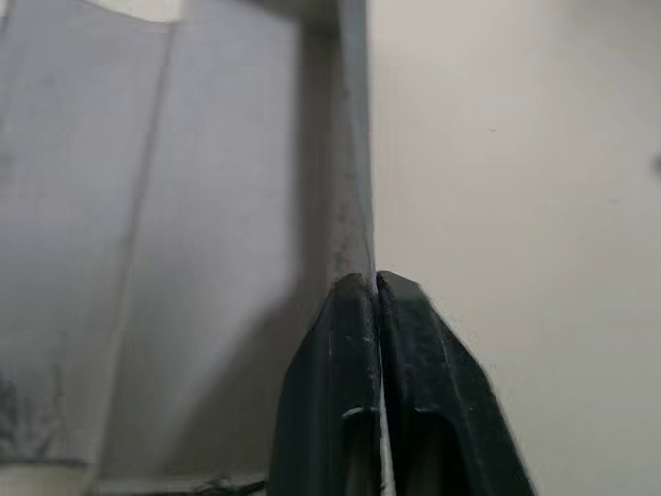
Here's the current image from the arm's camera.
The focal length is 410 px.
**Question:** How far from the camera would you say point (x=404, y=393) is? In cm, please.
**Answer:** 6.1 centimeters

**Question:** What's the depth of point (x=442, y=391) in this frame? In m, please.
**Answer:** 0.061 meters

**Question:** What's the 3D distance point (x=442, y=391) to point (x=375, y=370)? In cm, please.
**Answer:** 1.0 centimeters

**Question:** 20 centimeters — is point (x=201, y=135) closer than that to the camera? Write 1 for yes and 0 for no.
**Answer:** 1

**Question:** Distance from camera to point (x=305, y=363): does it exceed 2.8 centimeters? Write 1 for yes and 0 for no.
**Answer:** 1

